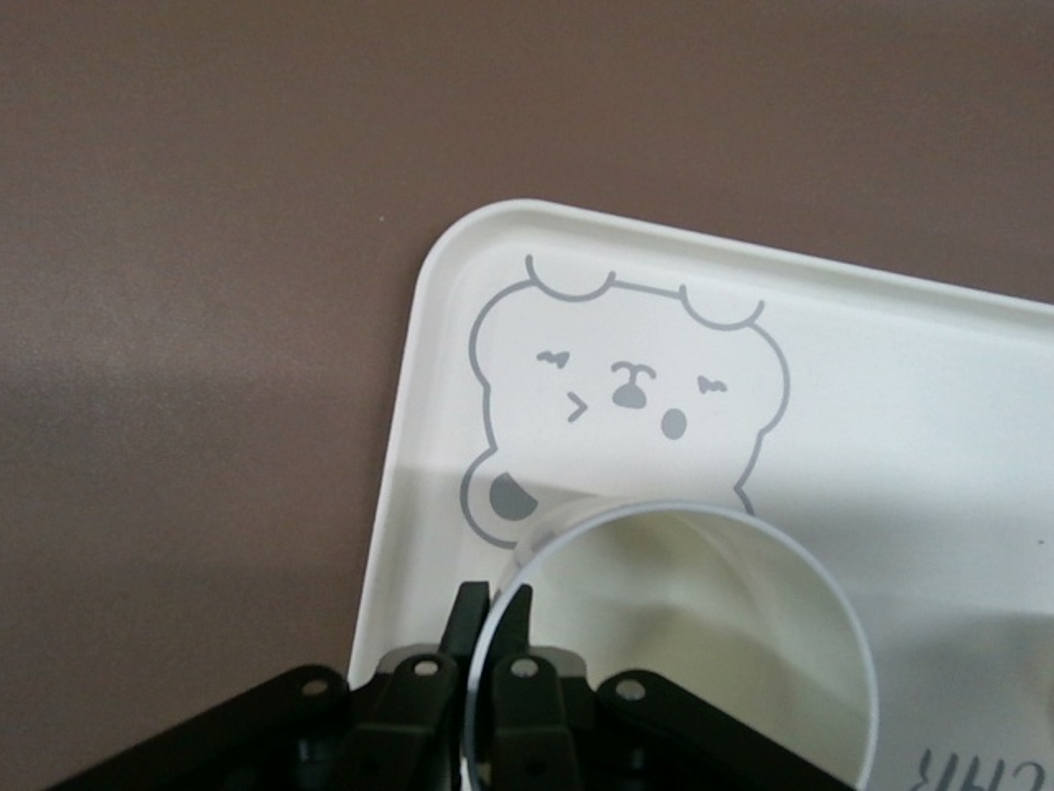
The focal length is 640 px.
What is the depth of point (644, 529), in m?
0.20
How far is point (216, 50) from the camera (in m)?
0.20
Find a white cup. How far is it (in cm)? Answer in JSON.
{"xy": [689, 592], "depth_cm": 19.8}
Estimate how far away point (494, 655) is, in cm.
12.8
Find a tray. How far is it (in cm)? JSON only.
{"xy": [595, 353], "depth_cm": 19.9}
